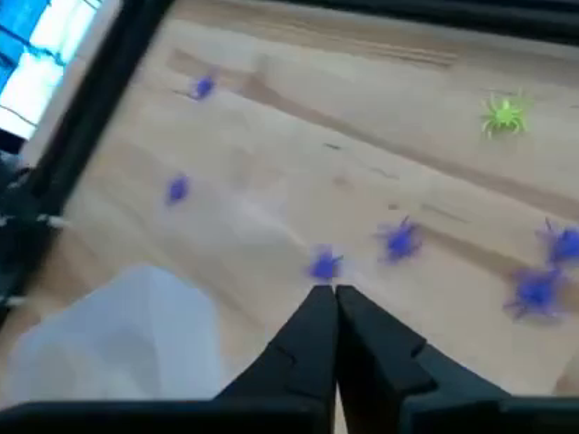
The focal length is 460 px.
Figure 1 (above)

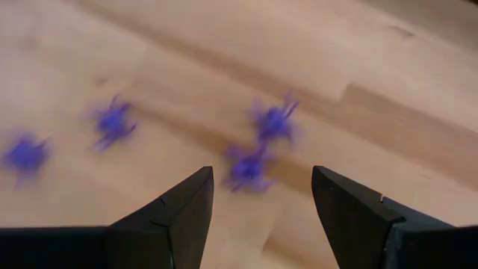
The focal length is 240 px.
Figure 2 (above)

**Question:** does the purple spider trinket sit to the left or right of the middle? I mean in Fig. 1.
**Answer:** left

